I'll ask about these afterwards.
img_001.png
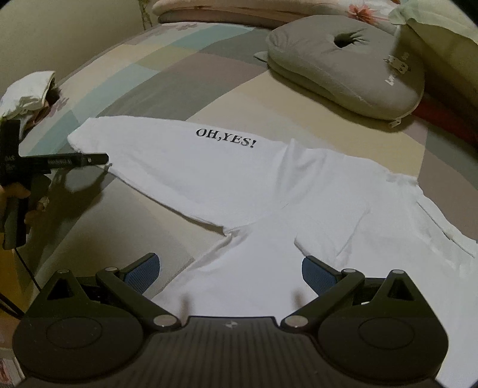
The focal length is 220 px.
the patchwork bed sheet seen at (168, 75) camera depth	44.0 centimetres.
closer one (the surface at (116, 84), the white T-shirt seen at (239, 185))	The white T-shirt seen at (239, 185).
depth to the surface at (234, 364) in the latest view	4.1 centimetres.
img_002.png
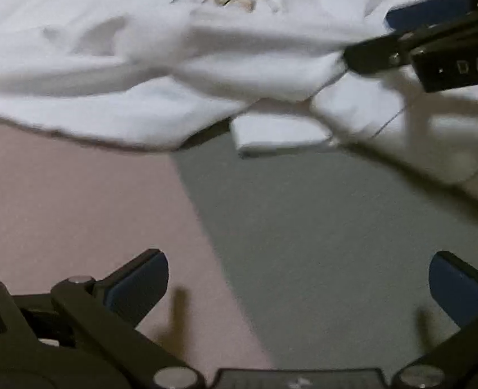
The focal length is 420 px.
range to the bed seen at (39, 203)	19.5 centimetres.
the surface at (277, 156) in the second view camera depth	22.1 centimetres.
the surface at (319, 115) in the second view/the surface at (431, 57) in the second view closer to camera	The surface at (431, 57) in the second view.
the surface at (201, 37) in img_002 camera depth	20.8 centimetres.
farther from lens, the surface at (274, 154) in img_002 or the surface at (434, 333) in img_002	The surface at (274, 154) in img_002.
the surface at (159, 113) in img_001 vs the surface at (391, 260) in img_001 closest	The surface at (391, 260) in img_001.
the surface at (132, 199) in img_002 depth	20.1 centimetres.
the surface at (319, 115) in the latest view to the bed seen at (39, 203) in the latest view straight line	15.5 centimetres.
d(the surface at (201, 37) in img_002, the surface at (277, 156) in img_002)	7.5 centimetres.
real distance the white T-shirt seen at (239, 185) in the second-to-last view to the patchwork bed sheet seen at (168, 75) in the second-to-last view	36.7 centimetres.
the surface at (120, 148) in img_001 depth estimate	32.5 centimetres.
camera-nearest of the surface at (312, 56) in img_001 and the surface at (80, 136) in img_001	The surface at (312, 56) in img_001.
